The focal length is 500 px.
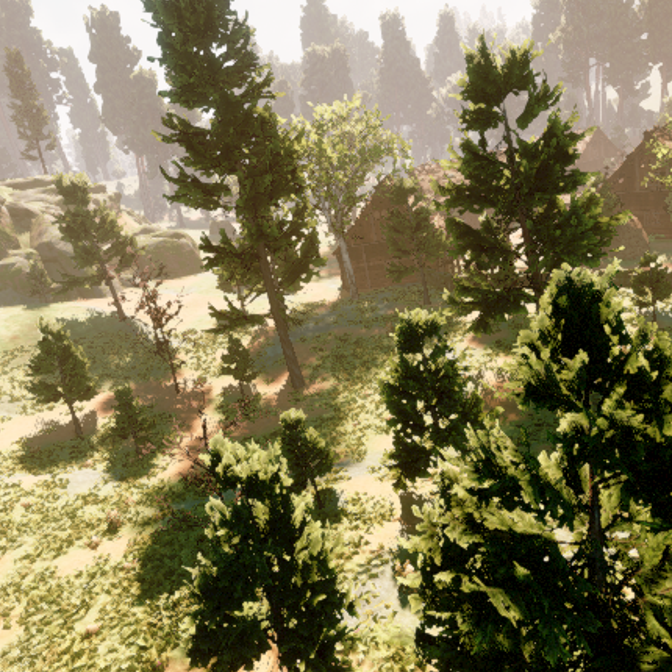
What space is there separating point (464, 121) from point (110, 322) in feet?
99.5

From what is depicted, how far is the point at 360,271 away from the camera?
40643 mm

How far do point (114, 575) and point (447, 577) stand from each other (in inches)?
553

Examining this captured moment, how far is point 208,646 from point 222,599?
2.59ft

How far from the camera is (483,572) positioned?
5555 millimetres

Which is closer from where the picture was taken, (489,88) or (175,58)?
(489,88)

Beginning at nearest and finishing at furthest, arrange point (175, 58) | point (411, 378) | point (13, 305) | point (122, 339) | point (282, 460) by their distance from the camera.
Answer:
point (282, 460), point (411, 378), point (175, 58), point (122, 339), point (13, 305)

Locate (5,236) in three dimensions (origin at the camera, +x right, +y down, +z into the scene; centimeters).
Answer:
(-2945, -895, 4345)

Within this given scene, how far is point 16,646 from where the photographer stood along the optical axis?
44.9ft

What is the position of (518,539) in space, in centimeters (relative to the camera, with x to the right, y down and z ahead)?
(182, 202, 523)

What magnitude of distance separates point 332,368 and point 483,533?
24.1 meters

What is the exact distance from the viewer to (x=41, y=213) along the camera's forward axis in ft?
162

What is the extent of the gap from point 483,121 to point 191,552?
1829cm

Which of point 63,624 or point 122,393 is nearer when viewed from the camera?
point 63,624

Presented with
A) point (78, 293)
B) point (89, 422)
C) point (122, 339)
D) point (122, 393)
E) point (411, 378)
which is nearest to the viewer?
point (411, 378)

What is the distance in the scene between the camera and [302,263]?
27205mm

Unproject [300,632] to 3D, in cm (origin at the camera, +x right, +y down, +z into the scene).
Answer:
(-61, 497, 888)

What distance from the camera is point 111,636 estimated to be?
13.4 m

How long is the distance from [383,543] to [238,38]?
21.6 m

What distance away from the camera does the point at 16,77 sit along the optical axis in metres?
59.3

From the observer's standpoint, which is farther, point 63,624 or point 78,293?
point 78,293

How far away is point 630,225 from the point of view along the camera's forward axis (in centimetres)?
3543

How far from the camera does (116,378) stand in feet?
104
